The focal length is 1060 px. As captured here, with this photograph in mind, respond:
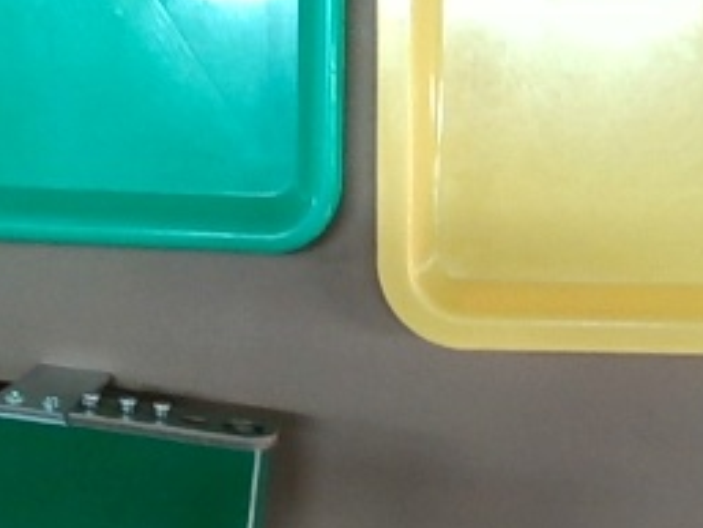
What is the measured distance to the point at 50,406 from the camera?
42.7 cm

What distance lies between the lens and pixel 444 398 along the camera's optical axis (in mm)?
475

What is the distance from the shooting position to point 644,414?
1.534 ft

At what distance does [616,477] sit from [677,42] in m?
0.189

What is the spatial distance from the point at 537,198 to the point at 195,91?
0.497ft

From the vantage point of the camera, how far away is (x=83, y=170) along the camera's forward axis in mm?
474

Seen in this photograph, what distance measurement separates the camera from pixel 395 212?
0.436m

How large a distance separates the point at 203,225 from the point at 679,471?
0.782 ft

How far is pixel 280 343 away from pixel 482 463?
10.7cm

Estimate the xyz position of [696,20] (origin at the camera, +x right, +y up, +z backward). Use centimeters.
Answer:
(14.0, 9.7, -44.1)

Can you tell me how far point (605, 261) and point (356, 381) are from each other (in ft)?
0.400

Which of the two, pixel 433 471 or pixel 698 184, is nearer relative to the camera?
pixel 698 184

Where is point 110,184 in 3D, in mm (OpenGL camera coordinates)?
(-104, 33, -473)

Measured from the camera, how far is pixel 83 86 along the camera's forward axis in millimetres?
468

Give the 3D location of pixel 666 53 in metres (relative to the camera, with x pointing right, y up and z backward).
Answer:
(0.129, 0.085, -0.444)

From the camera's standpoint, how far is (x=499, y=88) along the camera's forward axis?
0.452m

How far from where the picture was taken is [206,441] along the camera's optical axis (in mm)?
416

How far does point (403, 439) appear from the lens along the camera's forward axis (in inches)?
18.87

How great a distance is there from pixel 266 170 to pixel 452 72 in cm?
8.9
